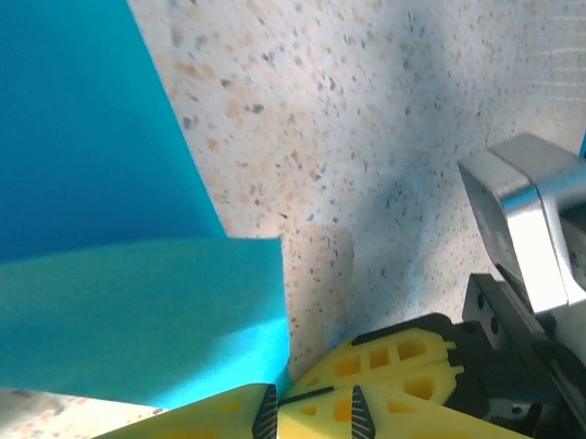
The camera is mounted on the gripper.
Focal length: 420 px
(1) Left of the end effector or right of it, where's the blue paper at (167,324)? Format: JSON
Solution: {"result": "left"}
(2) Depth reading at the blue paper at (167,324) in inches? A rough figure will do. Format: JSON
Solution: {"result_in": 4}
